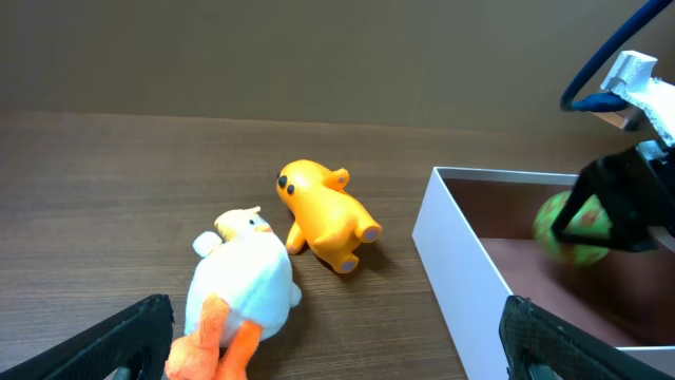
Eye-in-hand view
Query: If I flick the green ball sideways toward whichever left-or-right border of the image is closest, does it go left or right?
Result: right
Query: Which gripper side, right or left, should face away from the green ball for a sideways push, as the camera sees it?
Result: left
